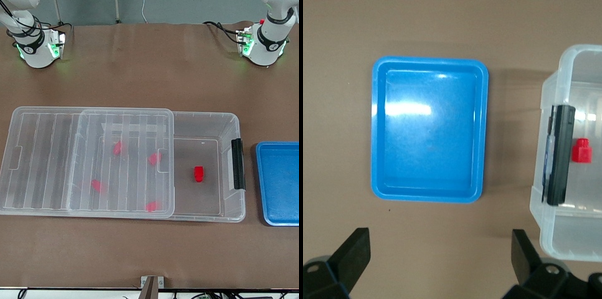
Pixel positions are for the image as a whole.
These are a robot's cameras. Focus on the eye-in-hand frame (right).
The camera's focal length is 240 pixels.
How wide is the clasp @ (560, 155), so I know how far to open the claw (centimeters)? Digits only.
4.3
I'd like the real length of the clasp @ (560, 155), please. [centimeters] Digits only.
17.7
